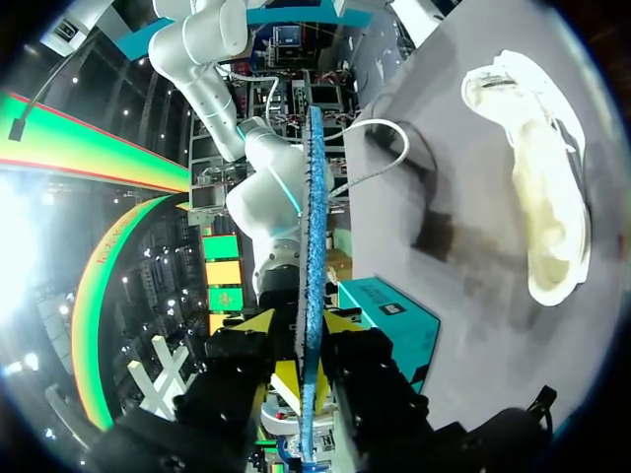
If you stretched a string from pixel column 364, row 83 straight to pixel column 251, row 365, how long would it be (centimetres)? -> About 273.6 centimetres
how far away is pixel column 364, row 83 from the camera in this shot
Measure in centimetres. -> About 194.0 centimetres
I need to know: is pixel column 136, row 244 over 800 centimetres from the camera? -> No
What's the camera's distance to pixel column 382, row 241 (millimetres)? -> About 650 millimetres
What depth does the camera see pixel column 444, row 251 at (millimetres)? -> About 359 millimetres
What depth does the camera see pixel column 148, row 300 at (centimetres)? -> About 390.0 centimetres
